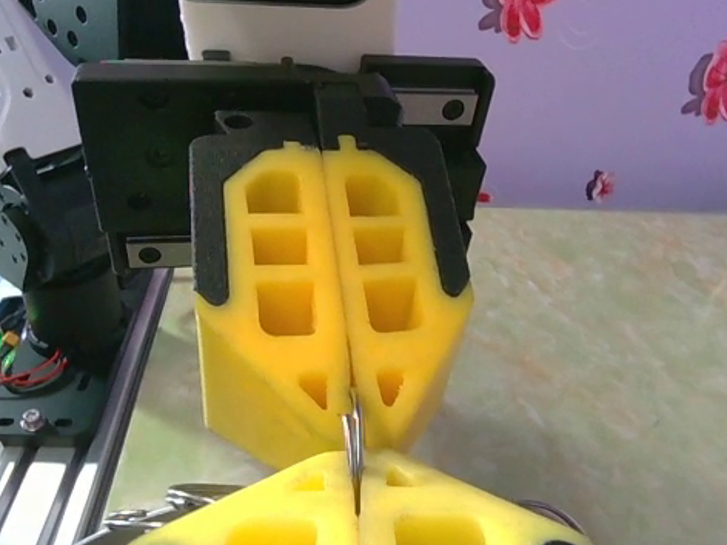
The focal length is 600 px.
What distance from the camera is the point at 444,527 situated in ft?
0.24

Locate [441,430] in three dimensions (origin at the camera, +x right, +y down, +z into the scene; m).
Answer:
(0.051, 0.104, 0.404)

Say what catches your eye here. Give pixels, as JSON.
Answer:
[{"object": "keyring", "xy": [350, 441]}]

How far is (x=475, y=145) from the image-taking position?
167mm

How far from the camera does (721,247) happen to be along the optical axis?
644mm

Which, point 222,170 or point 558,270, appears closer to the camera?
point 222,170

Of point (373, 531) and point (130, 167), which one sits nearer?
point (373, 531)

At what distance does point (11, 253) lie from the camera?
0.36m

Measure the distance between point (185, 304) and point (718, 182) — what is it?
0.69 meters

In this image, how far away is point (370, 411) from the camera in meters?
0.10

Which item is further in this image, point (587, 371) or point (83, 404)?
point (587, 371)

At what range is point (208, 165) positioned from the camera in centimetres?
11.6

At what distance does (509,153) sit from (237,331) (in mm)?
687

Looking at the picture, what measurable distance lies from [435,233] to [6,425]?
1.157 feet

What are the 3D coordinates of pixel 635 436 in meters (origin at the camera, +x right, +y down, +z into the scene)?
(0.183, 0.110, 0.414)

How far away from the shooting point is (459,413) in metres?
0.42

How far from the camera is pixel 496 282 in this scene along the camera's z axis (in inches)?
21.67

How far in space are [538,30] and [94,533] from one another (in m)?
0.63
